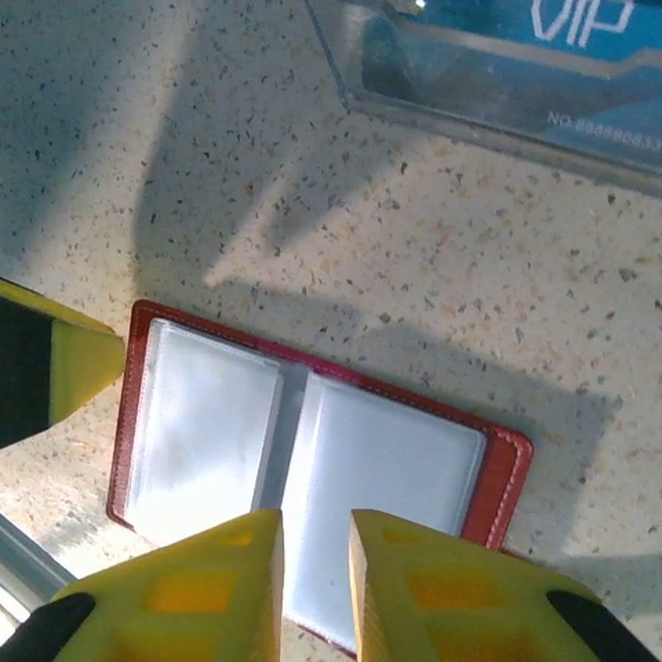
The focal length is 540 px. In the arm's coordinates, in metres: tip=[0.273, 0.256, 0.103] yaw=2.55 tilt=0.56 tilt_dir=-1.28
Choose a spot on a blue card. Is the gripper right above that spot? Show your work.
Blue card: at (610, 35)
Where the gripper would land: (433, 418)
Offset right in the picture ≈ 0.043 m
Offset up in the picture ≈ 0.097 m
Picture right, in the arm's axes = (cos(yaw), sin(yaw)) = (cos(2.55), sin(2.55)) = (-0.830, 0.558)
Picture up, in the arm's axes = (-sin(yaw), cos(yaw)) = (-0.558, -0.830)
Move = offset right * picture right + offset up * picture up = 0.043 * (-0.830, 0.558) + 0.097 * (-0.558, -0.830) = (-0.090, -0.057) m
Goal = tip + move = (0.273, 0.256) + (-0.090, -0.057) = (0.183, 0.199) m
Distance to move = sqrt((-0.090)^2 + (-0.057)^2) = 0.107 m
Lined up (within 0.02 m)? 0.107 >= 0.02, so no
